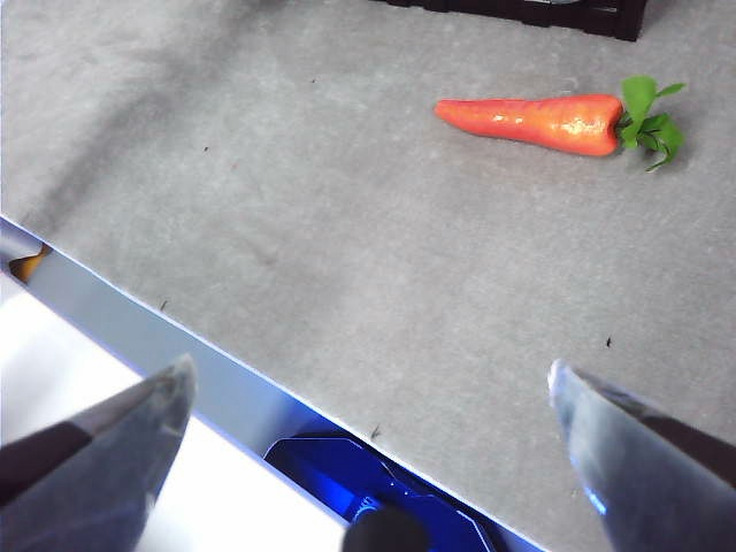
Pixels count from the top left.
In this picture, the carrot at pixel (531, 121) is left of the gripper or right? -> right
how far do the fingers have to go forward to get to the carrot at pixel (531, 121) -> 0.272 meters
